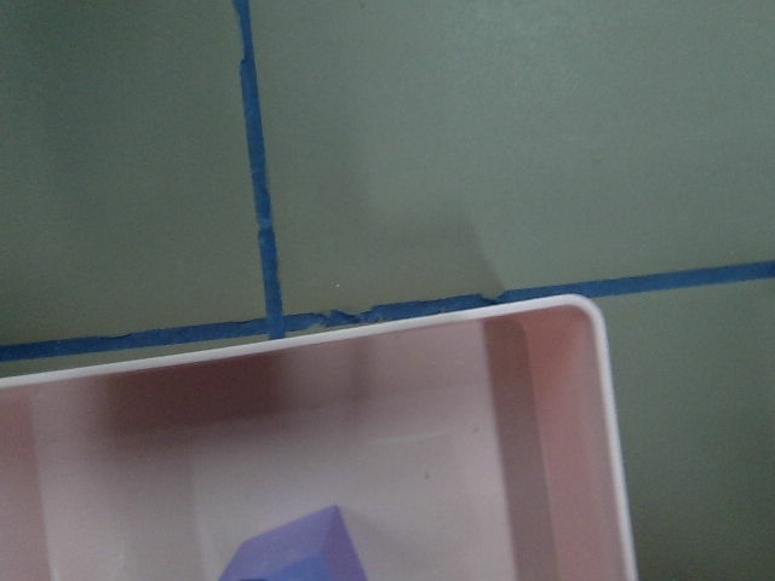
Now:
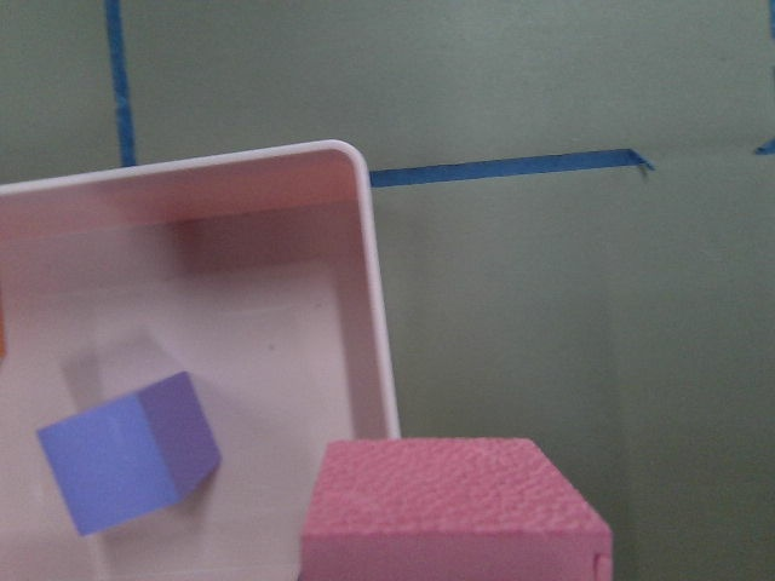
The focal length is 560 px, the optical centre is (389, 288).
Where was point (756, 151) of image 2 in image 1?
out of view
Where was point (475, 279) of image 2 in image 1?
[634, 398]
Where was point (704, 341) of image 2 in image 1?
out of view
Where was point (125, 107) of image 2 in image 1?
[268, 228]
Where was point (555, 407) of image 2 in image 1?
[719, 527]
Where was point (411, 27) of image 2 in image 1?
[559, 149]
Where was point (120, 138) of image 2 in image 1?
[263, 261]
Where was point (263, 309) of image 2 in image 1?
[417, 435]
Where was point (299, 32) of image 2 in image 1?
[447, 153]
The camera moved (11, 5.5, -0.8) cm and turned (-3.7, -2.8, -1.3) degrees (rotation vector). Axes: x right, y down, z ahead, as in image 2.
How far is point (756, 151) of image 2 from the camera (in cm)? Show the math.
Match in image 1: out of view, so can't triangulate
Depth ≈ 32.9 cm
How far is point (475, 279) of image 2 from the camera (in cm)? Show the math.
Match in image 1: (634, 398)
Lens distortion: small
Without the rotation = (634, 398) rotated by (3.7, 2.8, 1.3) degrees = (662, 369)
Parallax in x = 662 - 475 = 187 px
Pixels from centre = 662 - 389 = 273 px
Depth = (focal length · move right - pixels from centre · move ahead) / parallax = (560 · 11 - 273 · (-0.8)) / 187 = (6160 - (-218.4)) / 187 = 6378.4 / 187 = 34.1 cm
